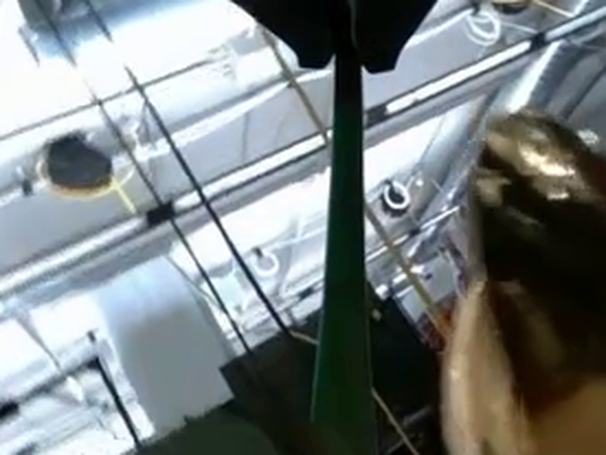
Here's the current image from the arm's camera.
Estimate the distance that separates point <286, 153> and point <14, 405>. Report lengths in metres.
roughly 1.73 m
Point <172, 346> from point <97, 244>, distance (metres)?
Approximately 0.59 m.
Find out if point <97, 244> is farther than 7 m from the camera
no
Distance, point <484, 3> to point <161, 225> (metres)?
The distance is about 1.98 m.
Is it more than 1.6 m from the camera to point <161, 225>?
yes
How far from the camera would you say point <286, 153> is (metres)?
I'd say 3.95 m.
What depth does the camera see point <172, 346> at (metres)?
Estimated at 3.54 m.
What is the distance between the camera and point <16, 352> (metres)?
Approximately 3.58 m.
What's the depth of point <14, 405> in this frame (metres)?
Somewhere near 3.13 m.
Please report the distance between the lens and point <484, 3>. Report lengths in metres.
The depth is 3.50 m.
